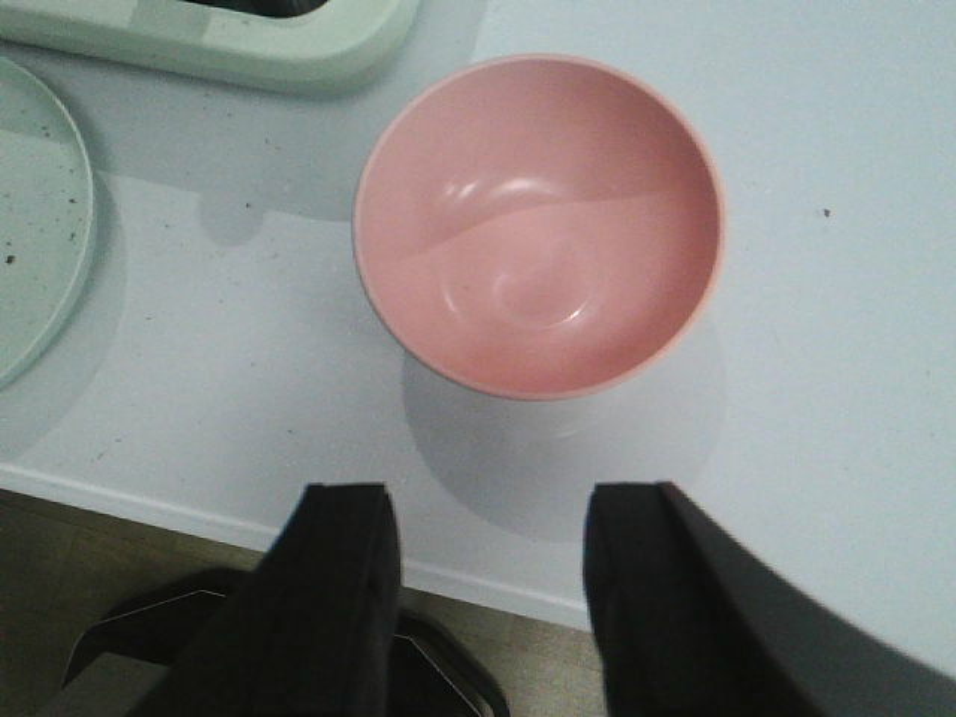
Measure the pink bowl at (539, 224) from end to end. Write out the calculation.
True span ≈ 13.4 cm
Opposite edges: (354, 227), (720, 227)
Span in the image = 720 − 354 = 366 px
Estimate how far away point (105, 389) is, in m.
0.320
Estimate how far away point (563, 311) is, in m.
0.309
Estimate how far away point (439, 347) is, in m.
0.280
